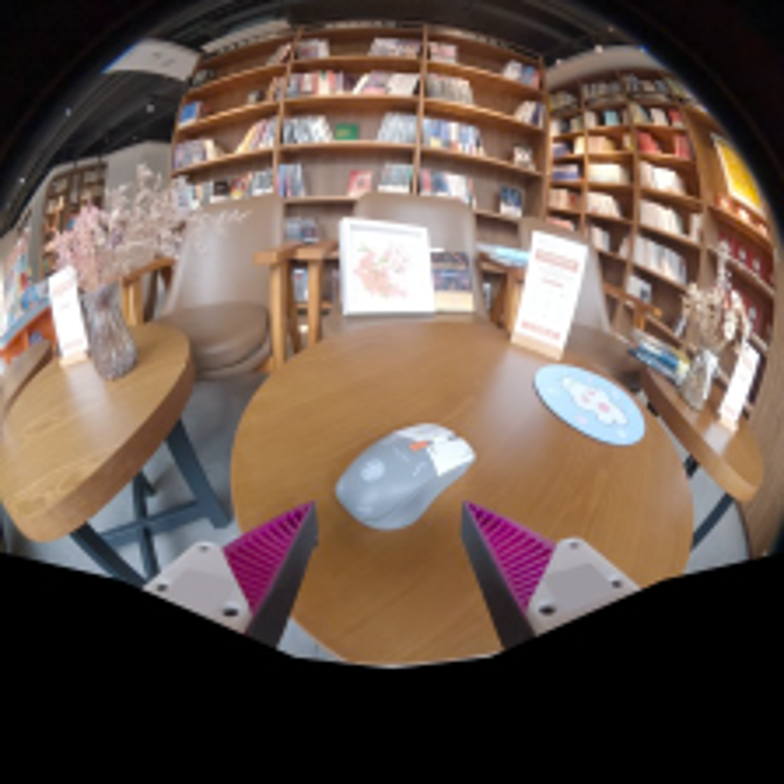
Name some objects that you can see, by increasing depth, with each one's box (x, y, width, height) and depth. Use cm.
- gray computer mouse: [336, 424, 140, 104]; 22.0 cm
- round blue mouse pad: [536, 364, 108, 80]; 39.0 cm
- white sign stand: [511, 231, 77, 129]; 48.8 cm
- beige chair: [518, 217, 140, 175]; 83.0 cm
- white framed picture: [340, 217, 94, 98]; 85.3 cm
- beige chair: [158, 196, 126, 182]; 94.3 cm
- book: [430, 248, 42, 64]; 95.3 cm
- beige chair: [322, 192, 164, 144]; 97.6 cm
- book: [378, 164, 35, 28]; 151.4 cm
- book: [500, 186, 22, 31]; 166.6 cm
- book: [346, 172, 28, 24]; 169.4 cm

